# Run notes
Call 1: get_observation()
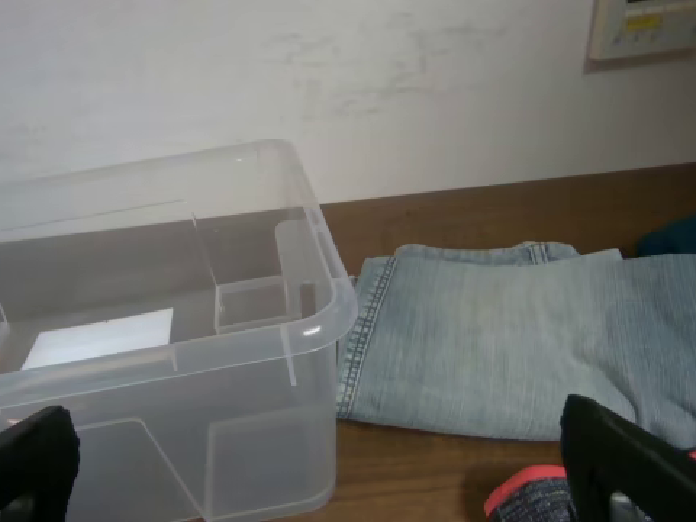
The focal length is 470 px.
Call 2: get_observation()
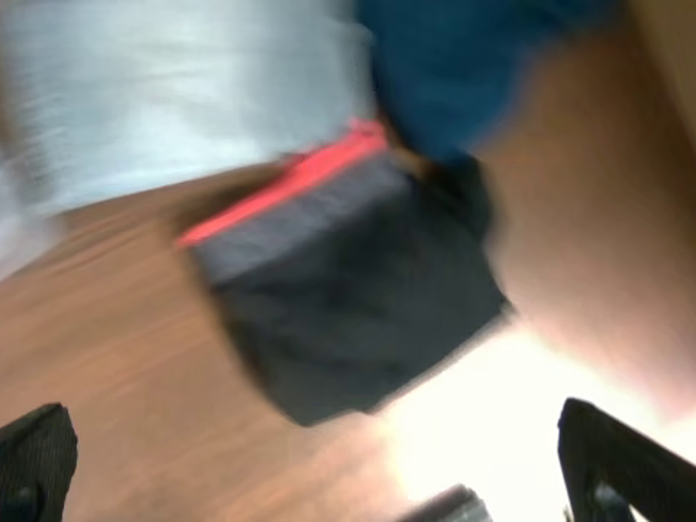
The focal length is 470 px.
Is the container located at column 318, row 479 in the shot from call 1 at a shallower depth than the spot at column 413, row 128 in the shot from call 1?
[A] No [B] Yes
[B]
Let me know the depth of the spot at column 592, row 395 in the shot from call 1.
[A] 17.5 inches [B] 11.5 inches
[B]
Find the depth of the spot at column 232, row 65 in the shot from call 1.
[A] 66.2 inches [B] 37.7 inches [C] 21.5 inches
[C]
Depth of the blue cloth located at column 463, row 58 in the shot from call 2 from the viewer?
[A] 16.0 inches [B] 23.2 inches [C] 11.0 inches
[A]
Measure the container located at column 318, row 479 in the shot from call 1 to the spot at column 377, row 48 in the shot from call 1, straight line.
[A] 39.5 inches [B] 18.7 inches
[B]
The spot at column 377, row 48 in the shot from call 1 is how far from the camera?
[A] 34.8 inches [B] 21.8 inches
[B]
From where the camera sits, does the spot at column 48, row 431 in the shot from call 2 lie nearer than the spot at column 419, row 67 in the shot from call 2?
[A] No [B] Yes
[B]
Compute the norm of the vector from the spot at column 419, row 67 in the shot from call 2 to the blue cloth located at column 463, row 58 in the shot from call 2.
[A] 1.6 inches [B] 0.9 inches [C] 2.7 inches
[A]
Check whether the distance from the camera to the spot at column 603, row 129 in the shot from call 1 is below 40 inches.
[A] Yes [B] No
[A]
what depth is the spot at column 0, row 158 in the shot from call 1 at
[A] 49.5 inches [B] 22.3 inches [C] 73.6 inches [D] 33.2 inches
[B]
